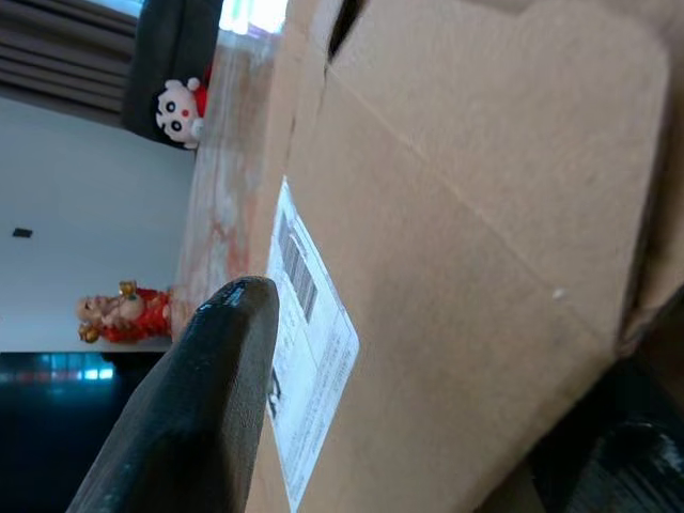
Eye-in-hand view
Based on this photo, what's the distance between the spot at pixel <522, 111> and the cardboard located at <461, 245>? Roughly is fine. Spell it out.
two centimetres
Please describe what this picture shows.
The picture shows a sideways, close-up view of brown cardboard bearing a white printed label between dark gripper fingers, with a room containing a red and gold figurine, a plush character and a dark screen in the background.
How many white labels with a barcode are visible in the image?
There is one white label with a barcode.
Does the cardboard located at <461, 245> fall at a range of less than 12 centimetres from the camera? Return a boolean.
true
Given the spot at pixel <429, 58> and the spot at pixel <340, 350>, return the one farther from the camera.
the spot at pixel <340, 350>
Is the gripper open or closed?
The gripper is open.
